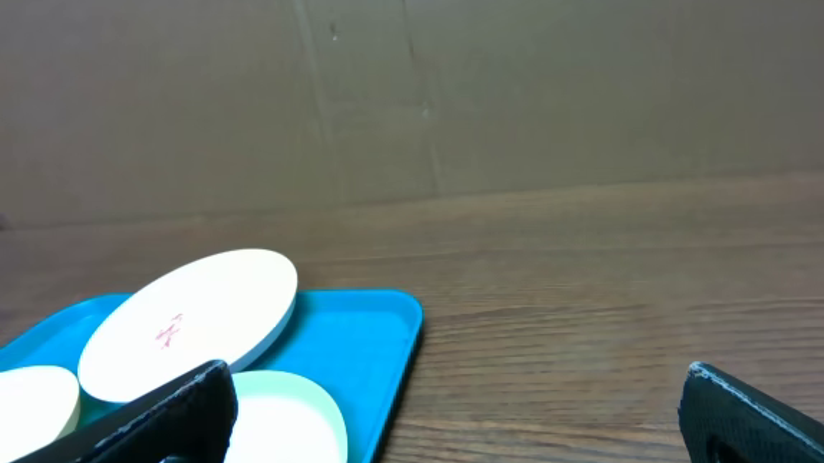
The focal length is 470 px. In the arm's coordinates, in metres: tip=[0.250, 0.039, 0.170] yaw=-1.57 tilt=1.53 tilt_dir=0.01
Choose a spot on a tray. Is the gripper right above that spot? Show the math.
Tray: at (365, 334)
Where the gripper would land: below the picture
Gap right in the picture: about -0.107 m
Gap up in the picture: about 0.238 m
Picture right, in the arm's axes = (cos(yaw), sin(yaw)) = (cos(-1.57), sin(-1.57)) = (0.001, -1.000)
Picture up, in the arm's axes = (-sin(yaw), cos(yaw)) = (1.000, 0.001)
Move = gap right * picture right + gap up * picture up = -0.107 * (0.001, -1.000) + 0.238 * (1.000, 0.001) = (0.238, 0.107) m
New position = tip + move = (0.250, 0.039) + (0.238, 0.107) = (0.488, 0.146) m
Length of the move = sqrt(0.238^2 + 0.107^2) = 0.261 m
Lined up (within 0.02 m)? 0.261 >= 0.02, so no
